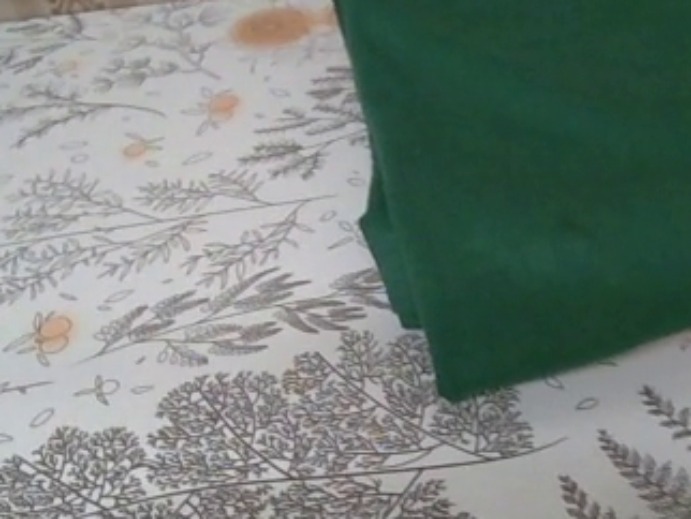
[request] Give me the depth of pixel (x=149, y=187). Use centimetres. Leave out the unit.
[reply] 33.6
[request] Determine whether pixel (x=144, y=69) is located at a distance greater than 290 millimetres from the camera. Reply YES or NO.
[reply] YES
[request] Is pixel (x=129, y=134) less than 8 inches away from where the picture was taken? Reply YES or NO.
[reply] NO
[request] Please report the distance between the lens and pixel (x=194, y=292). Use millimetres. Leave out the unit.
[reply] 288
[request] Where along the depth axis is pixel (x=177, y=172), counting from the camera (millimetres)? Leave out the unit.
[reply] 341
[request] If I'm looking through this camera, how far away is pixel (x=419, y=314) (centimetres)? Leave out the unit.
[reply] 23.0
